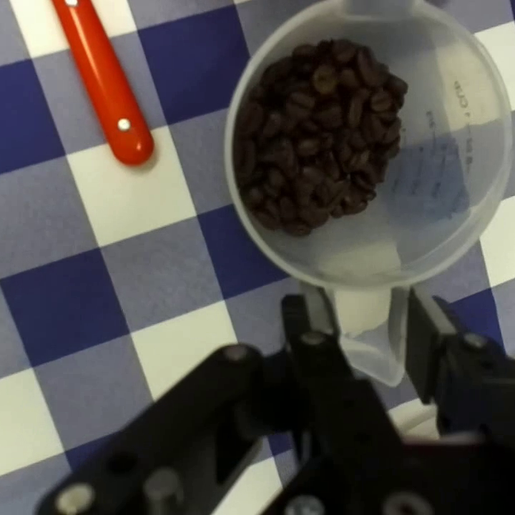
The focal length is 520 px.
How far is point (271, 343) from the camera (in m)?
0.250
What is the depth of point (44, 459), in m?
0.236
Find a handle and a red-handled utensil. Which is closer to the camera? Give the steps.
Handle: at (366, 315), depth: about 26.0 cm
Red-handled utensil: at (106, 85), depth: about 21.1 cm
Depths: 21.1 < 26.0
Closer: red-handled utensil
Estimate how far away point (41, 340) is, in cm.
23.0
